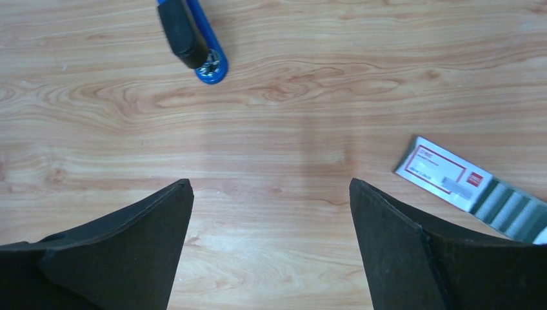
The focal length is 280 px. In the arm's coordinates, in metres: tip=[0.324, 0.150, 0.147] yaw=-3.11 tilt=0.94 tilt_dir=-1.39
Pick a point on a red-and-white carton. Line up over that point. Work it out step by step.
Red-and-white carton: pixel (444, 173)
Where the gripper would land: (294, 177)
Error right in the picture ≈ 0.133 m
Error up in the picture ≈ 0.004 m
Picture right, in the arm's axes = (cos(yaw), sin(yaw)) = (cos(-3.11), sin(-3.11)) = (-1.000, -0.032)
Picture up, in the arm's axes = (-sin(yaw), cos(yaw)) = (0.032, -1.000)
Move = error right × picture right + error up × picture up = 0.133 × (-1.000, -0.032) + 0.004 × (0.032, -1.000) = (-0.133, -0.008) m
Target = tip + move = (0.324, 0.150) + (-0.133, -0.008) = (0.191, 0.142) m
Distance to move = √((-0.133)² + (-0.008)²) = 0.133 m
Lined up before the move (within 0.02 m)? 0.133 ≥ 0.02, so no
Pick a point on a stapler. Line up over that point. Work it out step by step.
Stapler: pixel (193, 45)
Where the gripper would land: (294, 177)
Error right in the picture ≈ -0.077 m
Error up in the picture ≈ 0.117 m
Picture right, in the arm's axes = (cos(yaw), sin(yaw)) = (cos(-3.11), sin(-3.11)) = (-1.000, -0.032)
Picture up, in the arm's axes = (-sin(yaw), cos(yaw)) = (0.032, -1.000)
Move = error right × picture right + error up × picture up = -0.077 × (-1.000, -0.032) + 0.117 × (0.032, -1.000) = (0.081, -0.115) m
Target = tip + move = (0.324, 0.150) + (0.081, -0.115) = (0.405, 0.035) m
Distance to move = √(0.081² + (-0.115)²) = 0.141 m
Lined up before the move (within 0.02 m)? 0.141 ≥ 0.02, so no
